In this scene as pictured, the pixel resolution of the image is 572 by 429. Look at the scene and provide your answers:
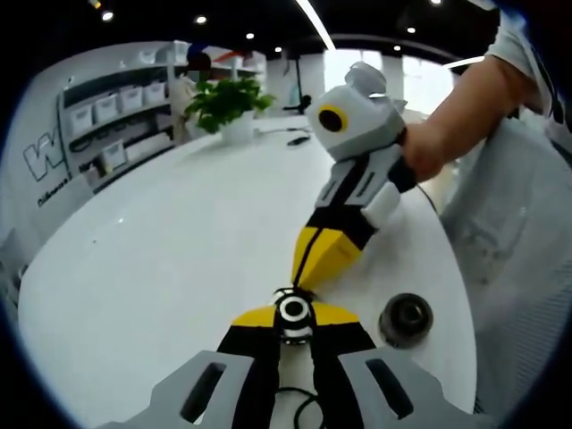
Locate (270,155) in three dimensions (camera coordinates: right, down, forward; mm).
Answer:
(-56, -179, 505)

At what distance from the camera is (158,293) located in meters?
0.152

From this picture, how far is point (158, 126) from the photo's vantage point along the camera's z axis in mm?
1963

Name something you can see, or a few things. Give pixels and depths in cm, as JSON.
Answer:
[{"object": "dark wheel", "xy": [405, 319], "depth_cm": 10.2}]

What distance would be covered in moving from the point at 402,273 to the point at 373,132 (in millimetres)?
131

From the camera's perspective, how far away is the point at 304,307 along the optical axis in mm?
123

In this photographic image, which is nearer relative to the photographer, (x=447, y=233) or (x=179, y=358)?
(x=179, y=358)

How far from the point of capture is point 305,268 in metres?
0.136

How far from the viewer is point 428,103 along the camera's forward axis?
313.2 cm

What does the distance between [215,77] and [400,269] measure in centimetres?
362.8

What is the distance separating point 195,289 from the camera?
16.0 cm

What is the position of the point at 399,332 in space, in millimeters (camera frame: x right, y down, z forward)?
(75, 77, 97)

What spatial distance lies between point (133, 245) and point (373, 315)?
32.5 centimetres

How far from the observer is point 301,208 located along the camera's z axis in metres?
0.261

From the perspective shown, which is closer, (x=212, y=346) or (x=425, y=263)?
(x=212, y=346)

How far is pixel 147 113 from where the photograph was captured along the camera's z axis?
168.2 centimetres

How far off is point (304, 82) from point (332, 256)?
509.2 cm
